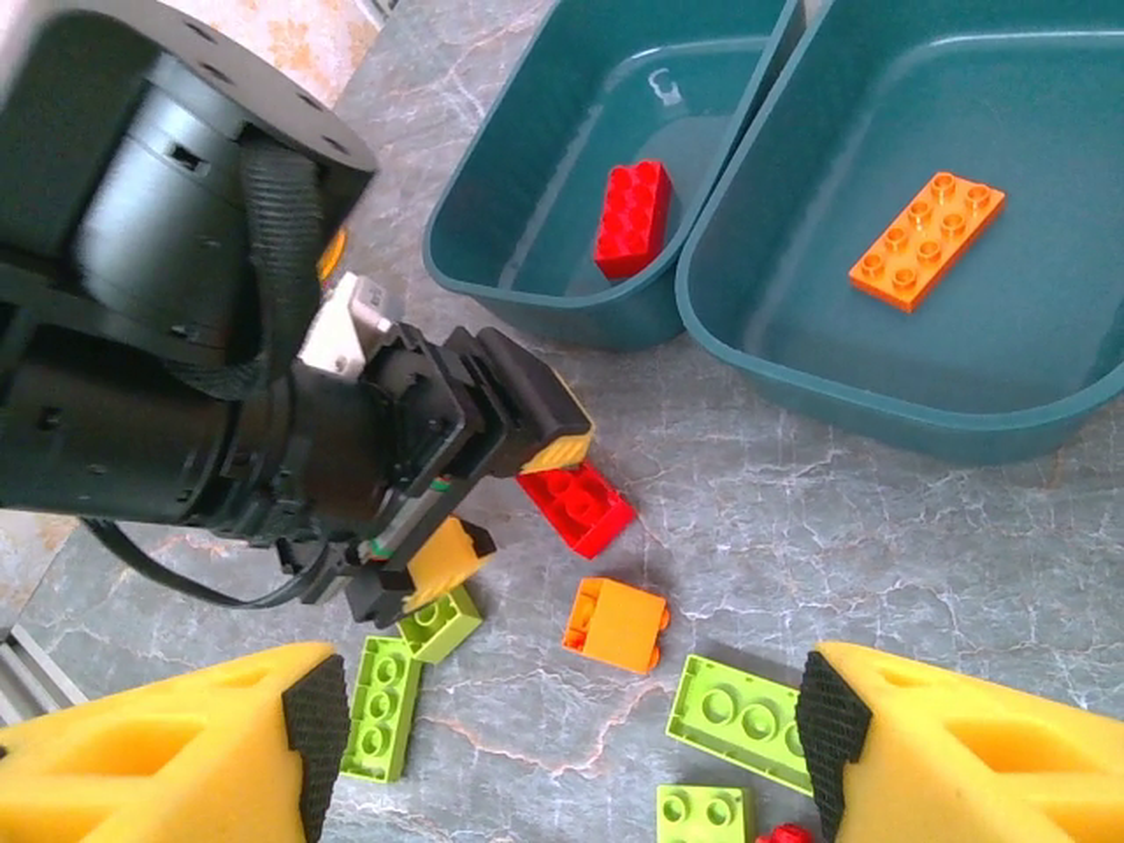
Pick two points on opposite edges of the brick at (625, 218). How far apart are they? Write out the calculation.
True span ≈ 3.5 cm
Endpoints: (602, 214), (664, 226)
Span in pixels = √((664 - 602)² + (226 - 214)²) = 63 px
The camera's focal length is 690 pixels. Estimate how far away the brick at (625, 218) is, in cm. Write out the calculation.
Depth = focal length · true span / span in pixels = 690 · 3.5 / 63 = 38.3 cm
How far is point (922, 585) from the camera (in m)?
0.26
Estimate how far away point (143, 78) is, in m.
0.13
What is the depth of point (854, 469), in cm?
28.5
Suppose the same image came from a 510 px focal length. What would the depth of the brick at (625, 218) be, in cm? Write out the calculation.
Depth = focal length · true span / span in pixels = 510 · 3.5 / 63 = 28.3 cm
